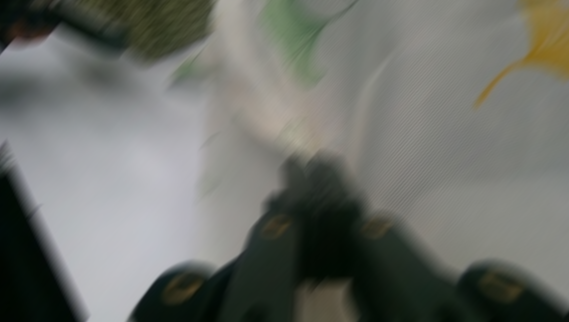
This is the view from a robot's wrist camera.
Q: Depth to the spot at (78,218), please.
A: The depth is 21.1 cm.
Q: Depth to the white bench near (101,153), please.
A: 25.0 cm, roughly.
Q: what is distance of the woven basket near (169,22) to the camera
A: The woven basket near (169,22) sits about 32.6 cm away.
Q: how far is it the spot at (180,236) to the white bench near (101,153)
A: Best guess: 11.4 cm.
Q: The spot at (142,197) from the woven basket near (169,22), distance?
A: I'd say 21.2 cm.
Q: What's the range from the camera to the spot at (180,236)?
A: Its depth is about 20.3 cm.
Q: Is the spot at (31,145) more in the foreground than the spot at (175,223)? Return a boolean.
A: False
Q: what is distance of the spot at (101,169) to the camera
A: 23.9 cm.
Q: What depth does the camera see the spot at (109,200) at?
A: 22.0 cm.
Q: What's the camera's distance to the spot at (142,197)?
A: Approximately 22.2 cm.
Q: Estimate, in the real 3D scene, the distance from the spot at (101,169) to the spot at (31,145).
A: About 7.7 cm.
